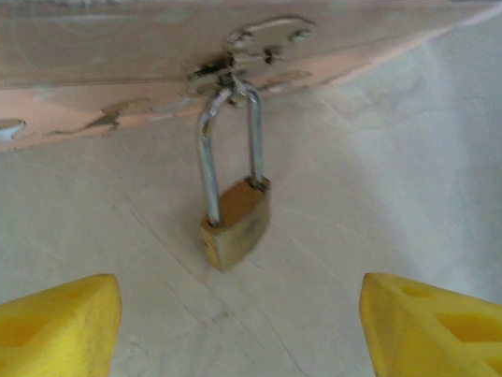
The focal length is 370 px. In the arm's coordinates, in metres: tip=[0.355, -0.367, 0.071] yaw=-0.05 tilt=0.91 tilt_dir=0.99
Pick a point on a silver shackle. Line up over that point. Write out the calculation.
Silver shackle: at (226, 94)
Where the gripper would land: (167, 286)
Error right in the image ≈ -0.010 m (measured in the arm's xy plane; from this camera angle, the point appears right of the landing spot)
Error up in the image ≈ 0.049 m
Image right, in the arm's axes = (cos(yaw), sin(yaw)) = (cos(-0.05), sin(-0.05)) = (0.999, -0.050)
Image up, in the arm's axes = (-sin(yaw), cos(yaw)) = (0.050, 0.999)
Move = error right * image right + error up * image up = -0.010 * (0.999, -0.050) + 0.049 * (0.050, 0.999) = (-0.008, 0.049) m
Target = tip + move = (0.355, -0.367) + (-0.008, 0.049) = (0.347, -0.318) m
Distance to move = sqrt((-0.008)^2 + 0.049^2) = 0.050 m
Lined up before the move (within 0.02 m)? 0.050 >= 0.02, so no
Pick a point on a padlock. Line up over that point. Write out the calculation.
Padlock: at (235, 224)
Where the gripper would land: (167, 286)
Error right in the image ≈ 0.012 m
Error up in the image ≈ 0.021 m
Image right, in the arm's axes = (cos(yaw), sin(yaw)) = (cos(-0.05), sin(-0.05)) = (0.999, -0.050)
Image up, in the arm's axes = (-sin(yaw), cos(yaw)) = (0.050, 0.999)
Move = error right * image right + error up * image up = 0.012 * (0.999, -0.050) + 0.021 * (0.050, 0.999) = (0.013, 0.020) m
Target = tip + move = (0.355, -0.367) + (0.013, 0.020) = (0.368, -0.347) m
Distance to move = sqrt(0.013^2 + 0.020^2) = 0.024 m
Lined up before the move (within 0.02 m)? 0.024 >= 0.02, so no
